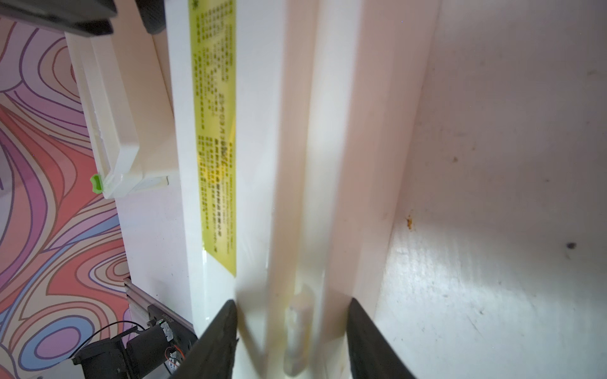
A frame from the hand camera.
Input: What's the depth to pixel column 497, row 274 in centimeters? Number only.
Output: 11.0
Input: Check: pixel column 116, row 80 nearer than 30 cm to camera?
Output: Yep
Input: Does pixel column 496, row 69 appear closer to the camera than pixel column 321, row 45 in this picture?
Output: Nope
